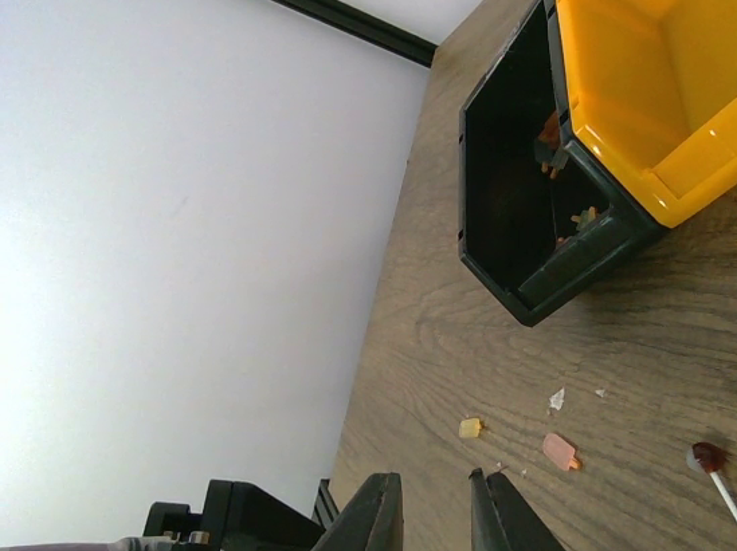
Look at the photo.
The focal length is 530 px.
Question: Before grasping the lollipop located at (x=705, y=457), does the gripper need to go left? Write 1 for yes and 0 for no.
Answer: 0

Question: What is the forward (approach-axis) distance from the jaw tips to the lollipop located at (x=705, y=457) in centimeters? Number only.
Answer: 10.9

